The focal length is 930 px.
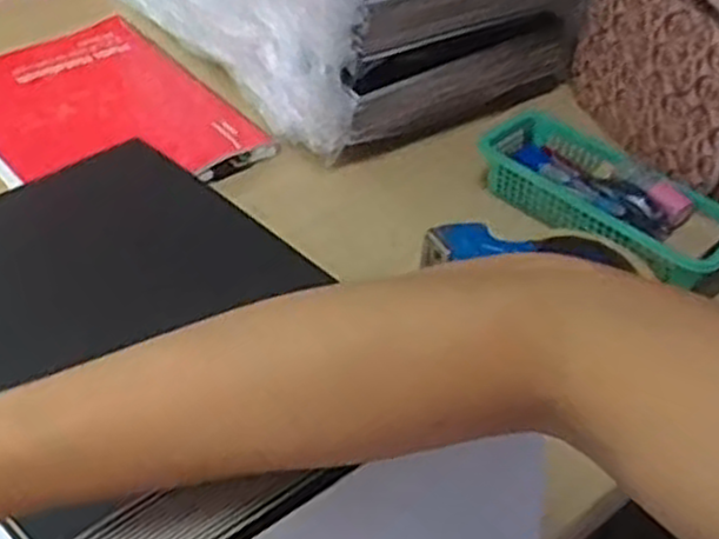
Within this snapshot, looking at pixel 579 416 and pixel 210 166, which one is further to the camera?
pixel 210 166

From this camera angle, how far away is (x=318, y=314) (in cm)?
29.9

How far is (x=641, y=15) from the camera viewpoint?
0.851 meters

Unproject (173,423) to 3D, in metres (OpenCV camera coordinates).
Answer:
(-0.058, 0.048, 0.287)

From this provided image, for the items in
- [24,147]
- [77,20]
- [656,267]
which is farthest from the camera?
[77,20]

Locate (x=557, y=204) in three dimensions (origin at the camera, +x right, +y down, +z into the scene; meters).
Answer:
(0.167, -0.055, 0.790)

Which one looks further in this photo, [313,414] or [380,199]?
[380,199]

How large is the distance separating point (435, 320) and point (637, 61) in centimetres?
65.7

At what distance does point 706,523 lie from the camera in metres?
0.272

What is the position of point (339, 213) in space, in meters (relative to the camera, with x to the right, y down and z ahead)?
(-0.018, -0.050, 0.836)

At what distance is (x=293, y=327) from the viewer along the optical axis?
29.6 cm

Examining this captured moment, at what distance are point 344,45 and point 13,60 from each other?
38.3 cm

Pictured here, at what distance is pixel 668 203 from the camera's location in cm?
78.6

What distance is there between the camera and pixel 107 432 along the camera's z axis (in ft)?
0.927

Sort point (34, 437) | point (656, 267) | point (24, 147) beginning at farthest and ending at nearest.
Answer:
point (24, 147) > point (656, 267) > point (34, 437)

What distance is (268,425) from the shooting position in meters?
0.293

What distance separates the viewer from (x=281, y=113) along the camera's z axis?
85.1 cm

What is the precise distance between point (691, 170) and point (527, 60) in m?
0.202

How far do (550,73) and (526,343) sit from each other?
2.447ft

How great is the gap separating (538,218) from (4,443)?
0.613 metres

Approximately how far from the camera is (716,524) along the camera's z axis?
26.9cm

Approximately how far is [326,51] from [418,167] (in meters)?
0.172

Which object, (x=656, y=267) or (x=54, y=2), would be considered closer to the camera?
(x=656, y=267)
